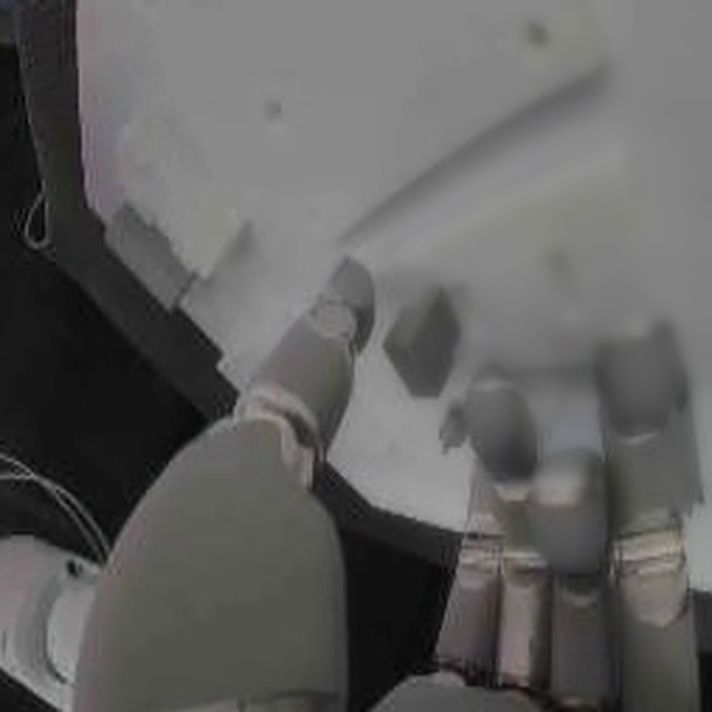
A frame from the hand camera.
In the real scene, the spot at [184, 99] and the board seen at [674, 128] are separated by 165mm, point to point.
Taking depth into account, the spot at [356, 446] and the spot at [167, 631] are 259mm apart.
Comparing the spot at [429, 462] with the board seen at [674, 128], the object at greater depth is the spot at [429, 462].
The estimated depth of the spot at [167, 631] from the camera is 45mm.
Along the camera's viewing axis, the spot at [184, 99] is 143mm out.
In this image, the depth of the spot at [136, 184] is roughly 189mm.
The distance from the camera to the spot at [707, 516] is 114mm.
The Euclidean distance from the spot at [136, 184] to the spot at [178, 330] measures 240mm.
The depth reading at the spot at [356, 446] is 301mm.
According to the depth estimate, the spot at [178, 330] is 410mm from the camera.
